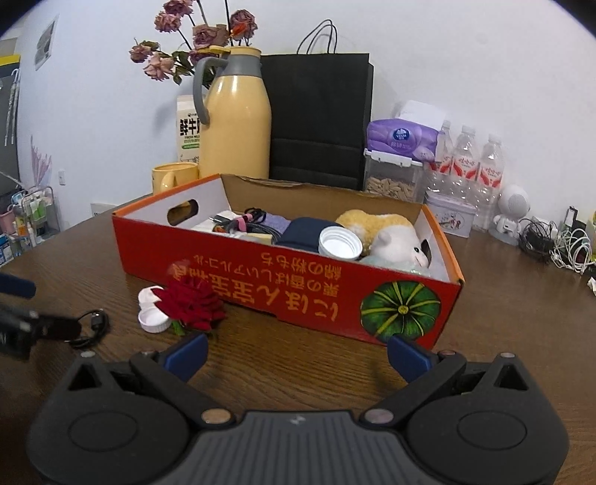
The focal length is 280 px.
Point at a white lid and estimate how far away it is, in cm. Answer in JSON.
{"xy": [338, 243], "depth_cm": 25.3}
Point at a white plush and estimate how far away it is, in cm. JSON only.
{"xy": [394, 243], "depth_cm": 25.7}
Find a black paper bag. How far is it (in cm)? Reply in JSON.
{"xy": [319, 95], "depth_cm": 47.6}
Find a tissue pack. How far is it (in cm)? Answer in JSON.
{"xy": [412, 140], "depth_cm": 42.3}
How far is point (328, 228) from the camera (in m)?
0.263
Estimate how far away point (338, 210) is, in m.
0.397
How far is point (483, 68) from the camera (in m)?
0.392
